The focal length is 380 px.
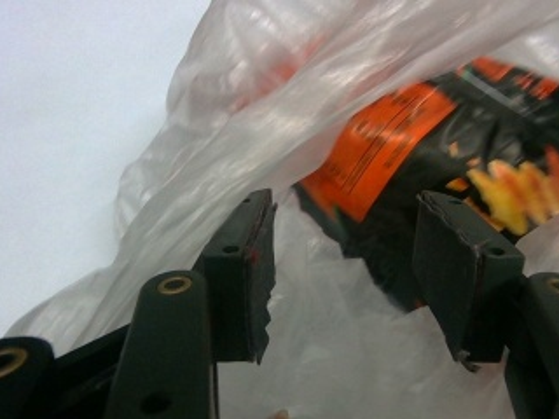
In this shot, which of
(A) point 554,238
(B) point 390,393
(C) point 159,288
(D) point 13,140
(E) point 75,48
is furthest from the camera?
(E) point 75,48

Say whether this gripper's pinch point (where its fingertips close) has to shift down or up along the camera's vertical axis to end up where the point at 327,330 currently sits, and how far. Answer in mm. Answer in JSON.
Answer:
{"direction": "down", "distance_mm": 46}

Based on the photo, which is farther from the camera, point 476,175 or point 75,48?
point 75,48

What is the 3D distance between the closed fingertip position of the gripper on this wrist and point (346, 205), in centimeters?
5.0

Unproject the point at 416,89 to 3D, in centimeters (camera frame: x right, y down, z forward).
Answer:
(5.8, -5.1, 15.7)

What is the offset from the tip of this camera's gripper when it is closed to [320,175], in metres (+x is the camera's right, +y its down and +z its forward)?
(-0.001, -0.023, 0.055)

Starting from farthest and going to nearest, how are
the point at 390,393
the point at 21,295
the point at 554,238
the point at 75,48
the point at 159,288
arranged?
the point at 75,48
the point at 21,295
the point at 390,393
the point at 554,238
the point at 159,288

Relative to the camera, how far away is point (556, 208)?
0.413 ft

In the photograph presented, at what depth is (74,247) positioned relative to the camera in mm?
193

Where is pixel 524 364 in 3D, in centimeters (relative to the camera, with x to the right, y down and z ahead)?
(4.5, 2.8, 6.5)

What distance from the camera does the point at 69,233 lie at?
19.6 centimetres

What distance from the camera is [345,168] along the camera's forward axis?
0.158 meters

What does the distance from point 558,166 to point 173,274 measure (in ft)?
0.455

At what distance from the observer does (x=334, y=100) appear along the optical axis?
16.5 cm

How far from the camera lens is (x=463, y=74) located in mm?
157

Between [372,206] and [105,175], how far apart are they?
0.147 m

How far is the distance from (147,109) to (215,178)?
9.4 cm

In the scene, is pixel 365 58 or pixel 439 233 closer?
pixel 439 233

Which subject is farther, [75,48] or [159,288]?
[75,48]

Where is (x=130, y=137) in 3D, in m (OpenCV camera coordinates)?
(-0.086, -0.042, 0.227)

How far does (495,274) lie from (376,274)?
9.5 centimetres

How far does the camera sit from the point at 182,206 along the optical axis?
0.176m

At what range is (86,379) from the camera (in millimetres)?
65

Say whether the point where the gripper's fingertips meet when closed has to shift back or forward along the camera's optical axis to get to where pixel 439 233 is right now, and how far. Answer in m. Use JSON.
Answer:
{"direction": "back", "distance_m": 0.025}

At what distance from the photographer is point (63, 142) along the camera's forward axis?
0.225 m

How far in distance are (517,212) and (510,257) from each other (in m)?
0.070

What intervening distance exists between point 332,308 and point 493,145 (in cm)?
9.4
